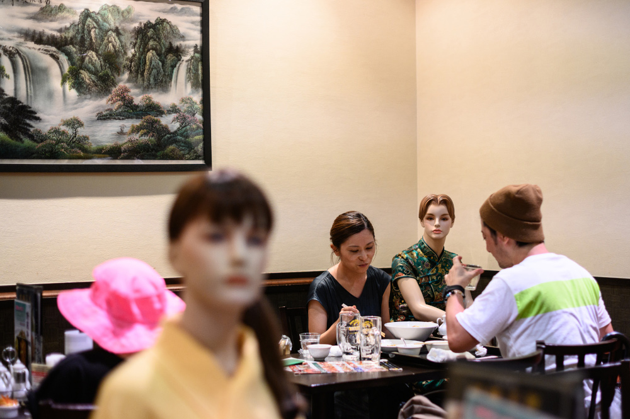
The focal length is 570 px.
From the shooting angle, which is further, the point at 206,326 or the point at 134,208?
the point at 134,208

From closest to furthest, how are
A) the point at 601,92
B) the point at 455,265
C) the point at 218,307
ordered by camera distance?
the point at 218,307
the point at 455,265
the point at 601,92

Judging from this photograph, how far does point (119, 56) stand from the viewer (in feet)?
11.0

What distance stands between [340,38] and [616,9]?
179 cm

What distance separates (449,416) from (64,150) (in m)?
3.08

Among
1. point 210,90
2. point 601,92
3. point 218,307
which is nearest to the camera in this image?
point 218,307

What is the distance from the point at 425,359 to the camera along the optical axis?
85.1 inches

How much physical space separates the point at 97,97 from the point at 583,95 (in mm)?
2731

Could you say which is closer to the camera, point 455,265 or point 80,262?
point 455,265

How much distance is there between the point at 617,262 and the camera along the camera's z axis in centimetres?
295

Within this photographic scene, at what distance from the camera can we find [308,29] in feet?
13.0

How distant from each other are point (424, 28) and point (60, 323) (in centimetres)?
322

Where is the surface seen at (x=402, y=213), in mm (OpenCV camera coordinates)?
(663, 33, 4289)

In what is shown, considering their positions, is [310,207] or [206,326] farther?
[310,207]

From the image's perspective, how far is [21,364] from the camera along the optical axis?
5.69ft

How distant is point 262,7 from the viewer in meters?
3.82

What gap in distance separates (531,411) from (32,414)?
123cm

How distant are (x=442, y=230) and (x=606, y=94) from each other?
1143 millimetres

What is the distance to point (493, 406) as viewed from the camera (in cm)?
56

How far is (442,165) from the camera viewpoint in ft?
13.6

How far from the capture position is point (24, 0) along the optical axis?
10.3 feet

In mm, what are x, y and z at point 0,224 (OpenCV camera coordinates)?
(-1719, 83, 3105)

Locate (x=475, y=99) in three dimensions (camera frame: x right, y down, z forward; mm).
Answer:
(1091, -747, 3854)
